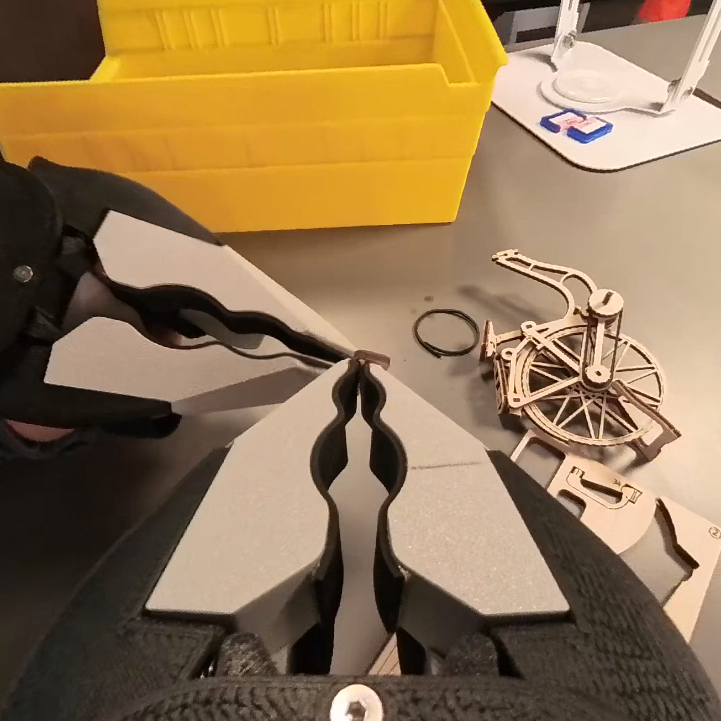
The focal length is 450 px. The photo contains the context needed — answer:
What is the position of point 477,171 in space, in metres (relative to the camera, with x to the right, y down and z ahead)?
(0.095, -0.149, 0.377)

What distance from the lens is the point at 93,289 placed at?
170mm

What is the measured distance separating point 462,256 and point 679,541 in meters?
0.21

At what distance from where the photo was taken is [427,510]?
7.9 cm

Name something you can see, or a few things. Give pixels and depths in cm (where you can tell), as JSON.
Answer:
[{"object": "black ring", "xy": [444, 329]}, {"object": "half-built wooden wheel model", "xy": [577, 379], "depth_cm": 22.0}, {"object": "yellow bin", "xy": [267, 133], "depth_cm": 27.3}]

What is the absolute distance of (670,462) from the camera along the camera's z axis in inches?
8.26

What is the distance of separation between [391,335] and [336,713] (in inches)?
8.97

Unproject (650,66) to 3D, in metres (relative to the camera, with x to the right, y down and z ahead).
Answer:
(0.298, -0.296, 0.489)

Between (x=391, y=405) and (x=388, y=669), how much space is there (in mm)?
115

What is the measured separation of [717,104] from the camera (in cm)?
43.5

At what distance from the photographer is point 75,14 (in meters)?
2.04

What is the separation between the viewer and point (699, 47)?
368mm

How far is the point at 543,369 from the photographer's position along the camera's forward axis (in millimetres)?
239

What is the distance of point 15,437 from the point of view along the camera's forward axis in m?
0.19

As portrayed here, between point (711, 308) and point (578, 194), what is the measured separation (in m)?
0.13
